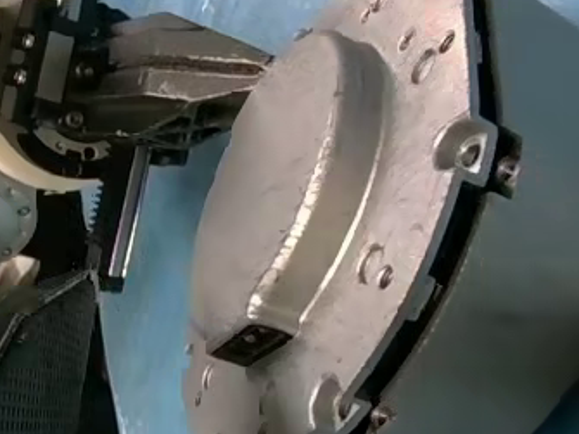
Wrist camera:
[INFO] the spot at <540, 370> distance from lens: 8.8 cm
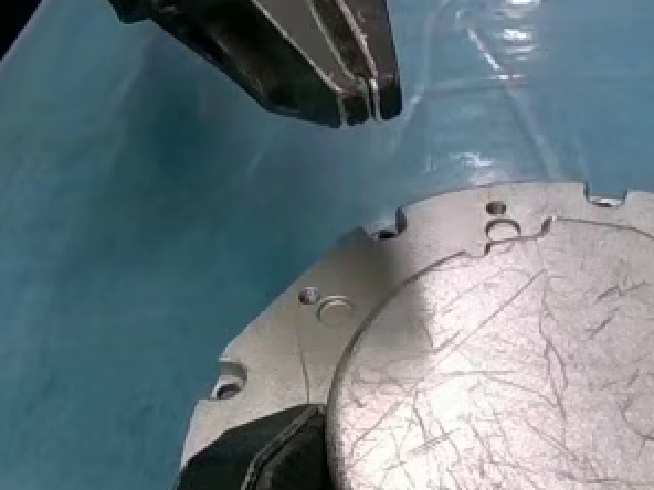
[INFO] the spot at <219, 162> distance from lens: 23.9 cm
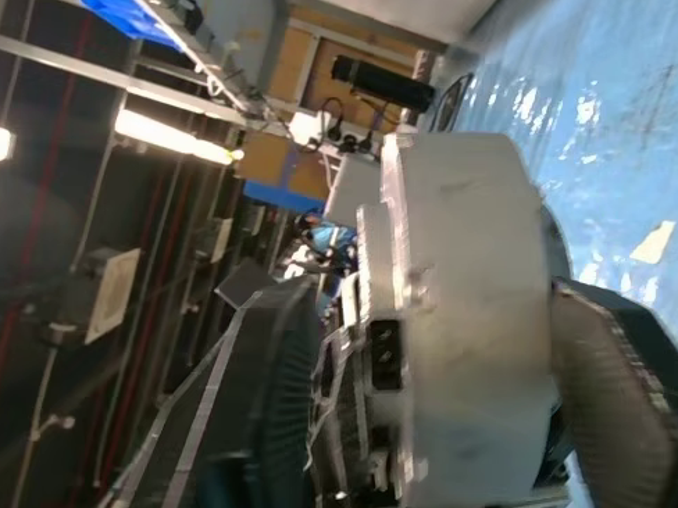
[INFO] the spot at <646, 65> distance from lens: 35.8 cm
